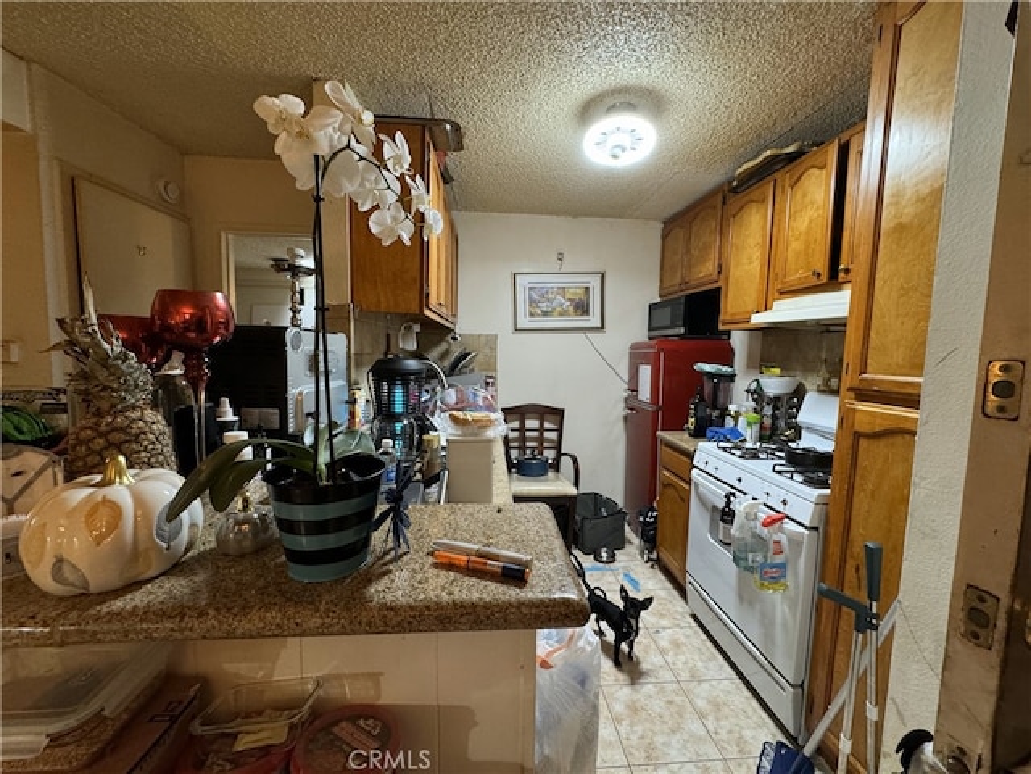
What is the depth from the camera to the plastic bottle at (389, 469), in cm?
122.8
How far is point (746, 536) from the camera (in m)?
1.484
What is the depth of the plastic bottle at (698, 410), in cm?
229.2
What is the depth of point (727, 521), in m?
1.652
